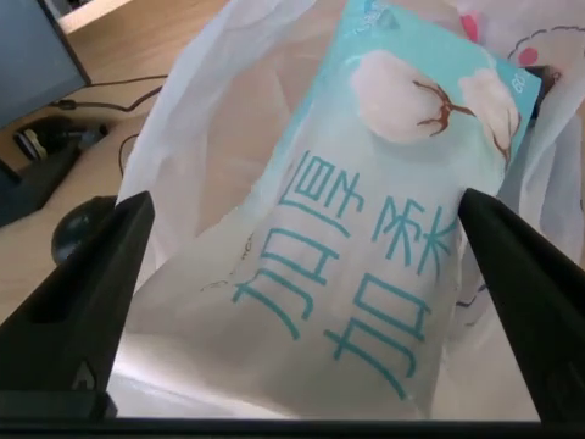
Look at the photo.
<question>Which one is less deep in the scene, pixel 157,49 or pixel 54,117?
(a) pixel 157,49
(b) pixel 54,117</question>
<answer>(a) pixel 157,49</answer>
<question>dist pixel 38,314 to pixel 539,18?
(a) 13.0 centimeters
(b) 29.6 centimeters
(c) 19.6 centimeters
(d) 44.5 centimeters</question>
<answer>(b) 29.6 centimeters</answer>
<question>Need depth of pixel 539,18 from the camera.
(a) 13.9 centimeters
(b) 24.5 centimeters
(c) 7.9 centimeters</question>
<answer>(b) 24.5 centimeters</answer>
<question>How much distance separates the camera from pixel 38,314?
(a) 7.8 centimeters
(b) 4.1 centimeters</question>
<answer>(a) 7.8 centimeters</answer>
